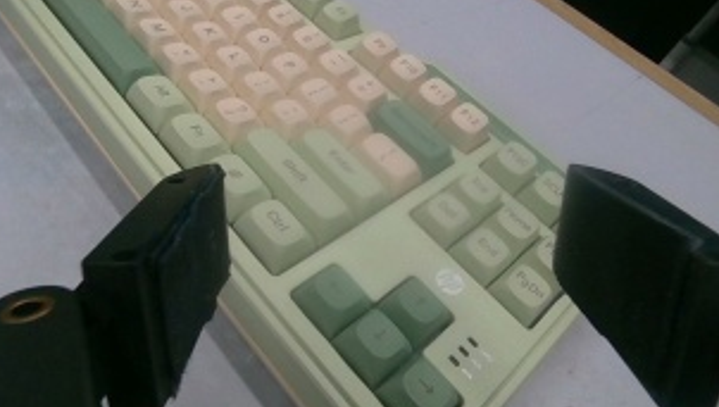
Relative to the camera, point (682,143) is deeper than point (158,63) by 14.9 cm.
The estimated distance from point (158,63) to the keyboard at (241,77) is 3.3 cm.
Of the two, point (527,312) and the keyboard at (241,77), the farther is the keyboard at (241,77).
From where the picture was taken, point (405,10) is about 35.9 cm away.
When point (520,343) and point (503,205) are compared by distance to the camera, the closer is point (520,343).
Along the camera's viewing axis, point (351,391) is 14.6 cm out.
